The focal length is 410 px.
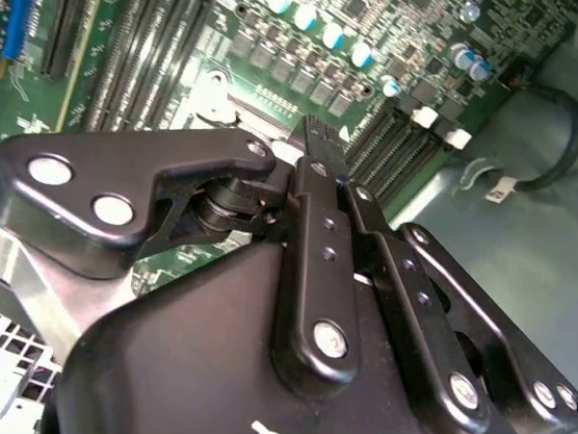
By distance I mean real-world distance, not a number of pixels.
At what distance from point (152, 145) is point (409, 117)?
0.133 meters

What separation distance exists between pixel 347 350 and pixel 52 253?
0.174ft

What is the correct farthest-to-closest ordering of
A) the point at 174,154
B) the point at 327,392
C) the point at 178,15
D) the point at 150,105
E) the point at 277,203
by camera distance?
1. the point at 150,105
2. the point at 178,15
3. the point at 277,203
4. the point at 174,154
5. the point at 327,392

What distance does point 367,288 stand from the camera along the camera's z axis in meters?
0.099

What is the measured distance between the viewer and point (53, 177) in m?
0.070

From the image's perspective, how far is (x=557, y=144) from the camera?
15.8 centimetres

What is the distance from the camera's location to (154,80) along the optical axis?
194 mm

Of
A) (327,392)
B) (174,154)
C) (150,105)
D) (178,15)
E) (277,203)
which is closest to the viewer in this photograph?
(327,392)

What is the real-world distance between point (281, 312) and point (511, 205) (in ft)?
0.447

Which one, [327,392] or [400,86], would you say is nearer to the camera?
[327,392]

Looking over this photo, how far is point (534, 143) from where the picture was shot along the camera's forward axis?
0.559ft

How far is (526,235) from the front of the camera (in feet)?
0.518

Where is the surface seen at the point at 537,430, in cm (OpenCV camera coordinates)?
(5.3, 4.5, 8.7)

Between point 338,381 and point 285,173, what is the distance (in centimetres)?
7.7

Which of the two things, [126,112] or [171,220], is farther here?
[126,112]

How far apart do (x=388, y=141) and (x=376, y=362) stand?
0.149 m

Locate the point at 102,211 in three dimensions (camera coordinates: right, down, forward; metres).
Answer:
(-0.032, -0.001, 0.070)

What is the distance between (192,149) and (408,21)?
127 millimetres

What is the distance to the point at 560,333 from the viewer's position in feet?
0.425

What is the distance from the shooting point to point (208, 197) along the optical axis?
0.376ft

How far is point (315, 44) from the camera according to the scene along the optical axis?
0.604ft

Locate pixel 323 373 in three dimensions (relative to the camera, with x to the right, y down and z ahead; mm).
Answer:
(5, 24, 63)

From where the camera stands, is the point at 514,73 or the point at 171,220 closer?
the point at 171,220
